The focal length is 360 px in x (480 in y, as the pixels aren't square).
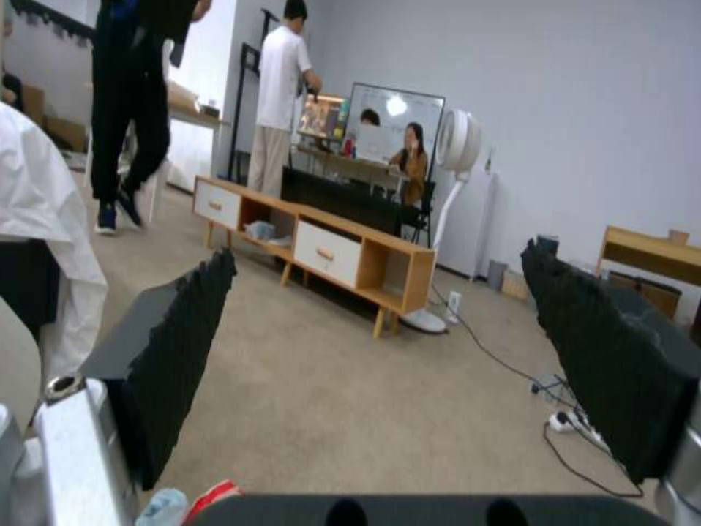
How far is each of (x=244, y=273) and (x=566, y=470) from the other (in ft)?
5.960

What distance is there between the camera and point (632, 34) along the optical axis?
12.787ft

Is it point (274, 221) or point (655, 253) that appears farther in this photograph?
point (655, 253)

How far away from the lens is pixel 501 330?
8.839 ft

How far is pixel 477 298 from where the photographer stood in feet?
11.487

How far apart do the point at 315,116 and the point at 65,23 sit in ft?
13.561

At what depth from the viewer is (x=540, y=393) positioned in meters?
1.786

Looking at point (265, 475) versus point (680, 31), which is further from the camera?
point (680, 31)

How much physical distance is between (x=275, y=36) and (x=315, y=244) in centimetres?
166.2

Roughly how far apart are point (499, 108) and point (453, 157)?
115.34 inches

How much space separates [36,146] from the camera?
2.447ft

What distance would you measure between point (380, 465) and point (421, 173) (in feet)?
10.104

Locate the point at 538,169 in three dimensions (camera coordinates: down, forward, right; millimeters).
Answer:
(-858, 4325, 2293)

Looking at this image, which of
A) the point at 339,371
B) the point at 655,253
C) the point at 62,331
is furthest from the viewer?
the point at 655,253

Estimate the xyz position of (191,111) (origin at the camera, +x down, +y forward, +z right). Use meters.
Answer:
(-0.959, 2.988, -1.343)

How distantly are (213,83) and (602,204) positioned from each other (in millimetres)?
4707

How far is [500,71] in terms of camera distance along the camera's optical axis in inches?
177.16

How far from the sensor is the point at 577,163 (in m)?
4.145

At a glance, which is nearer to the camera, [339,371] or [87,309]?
[87,309]

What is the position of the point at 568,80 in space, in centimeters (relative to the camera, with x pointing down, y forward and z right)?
(-161.2, 417.0, 257.0)

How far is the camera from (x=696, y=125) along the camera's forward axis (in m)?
3.673

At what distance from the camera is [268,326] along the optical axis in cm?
166.4

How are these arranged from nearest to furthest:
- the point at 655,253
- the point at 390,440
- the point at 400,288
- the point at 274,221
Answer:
1. the point at 390,440
2. the point at 400,288
3. the point at 274,221
4. the point at 655,253
